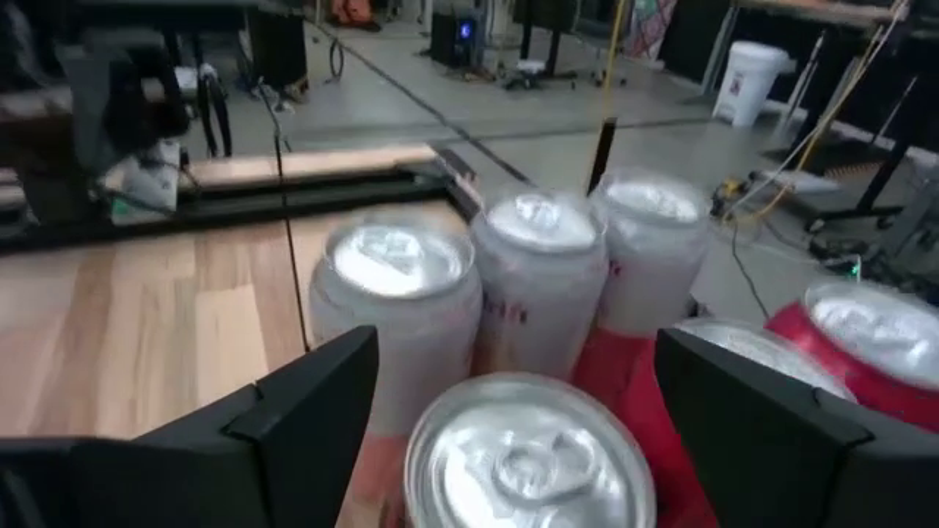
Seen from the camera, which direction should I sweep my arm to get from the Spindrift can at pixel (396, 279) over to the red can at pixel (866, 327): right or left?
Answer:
right
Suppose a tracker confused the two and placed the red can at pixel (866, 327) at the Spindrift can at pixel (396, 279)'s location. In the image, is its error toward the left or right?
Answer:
left
